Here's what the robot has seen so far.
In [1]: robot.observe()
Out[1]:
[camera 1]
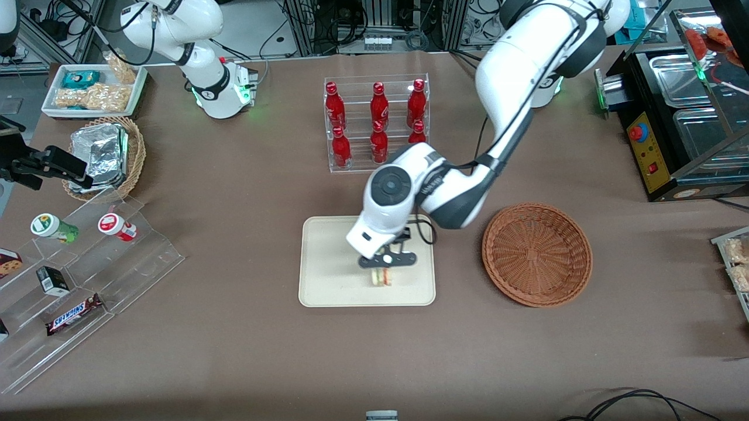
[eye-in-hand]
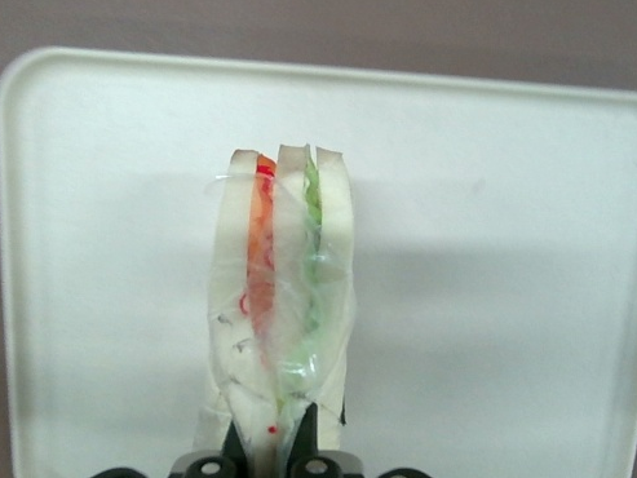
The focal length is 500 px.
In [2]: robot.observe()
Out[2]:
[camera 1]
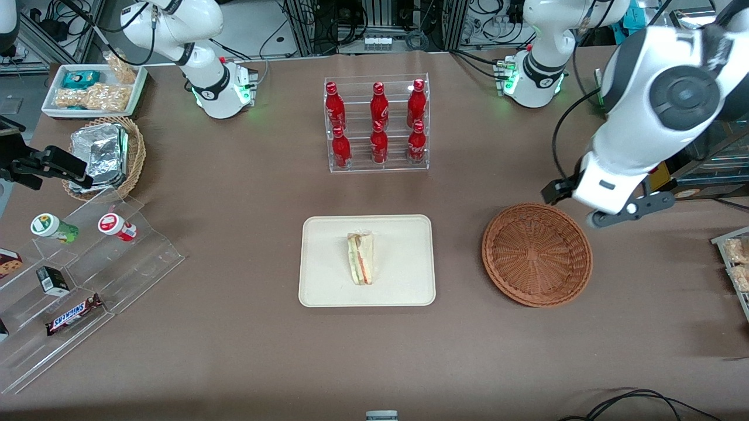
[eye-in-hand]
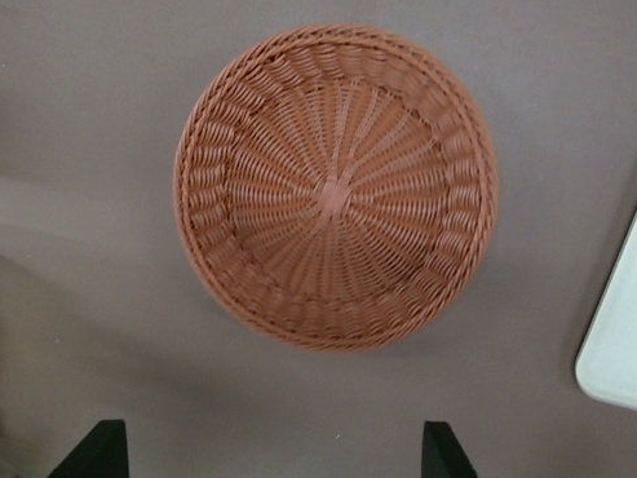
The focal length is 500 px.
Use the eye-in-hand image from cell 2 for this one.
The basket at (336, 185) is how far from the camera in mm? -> 493
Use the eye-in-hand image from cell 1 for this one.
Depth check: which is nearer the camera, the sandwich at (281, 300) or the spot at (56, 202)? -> sandwich at (281, 300)
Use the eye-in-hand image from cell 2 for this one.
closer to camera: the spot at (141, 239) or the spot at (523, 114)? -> spot at (523, 114)
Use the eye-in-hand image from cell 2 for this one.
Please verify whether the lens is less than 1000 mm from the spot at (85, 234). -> Yes
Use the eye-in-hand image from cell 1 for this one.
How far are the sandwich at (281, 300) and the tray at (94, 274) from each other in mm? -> 178
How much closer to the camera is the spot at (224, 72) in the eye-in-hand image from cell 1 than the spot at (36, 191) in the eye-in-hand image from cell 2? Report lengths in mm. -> 281
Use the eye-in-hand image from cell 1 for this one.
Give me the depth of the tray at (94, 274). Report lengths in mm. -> 279
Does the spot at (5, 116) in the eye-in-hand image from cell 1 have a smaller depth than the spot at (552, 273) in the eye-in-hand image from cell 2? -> Yes
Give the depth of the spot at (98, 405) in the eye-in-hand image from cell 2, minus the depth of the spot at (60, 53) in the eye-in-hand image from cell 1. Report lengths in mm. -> 333
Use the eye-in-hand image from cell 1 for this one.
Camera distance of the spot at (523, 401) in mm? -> 308
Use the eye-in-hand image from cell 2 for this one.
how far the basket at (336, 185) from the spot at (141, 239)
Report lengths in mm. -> 224
